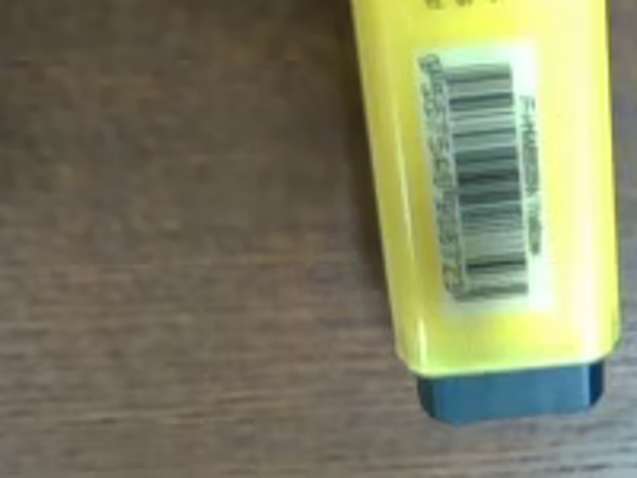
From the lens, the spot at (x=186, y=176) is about 4.9 inches away.
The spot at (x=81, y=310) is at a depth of 5.3 inches.
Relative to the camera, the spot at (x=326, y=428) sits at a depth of 5.4 inches.
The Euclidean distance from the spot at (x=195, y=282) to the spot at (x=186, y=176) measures 0.5 inches.
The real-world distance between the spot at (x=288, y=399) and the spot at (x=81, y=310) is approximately 1.1 inches.
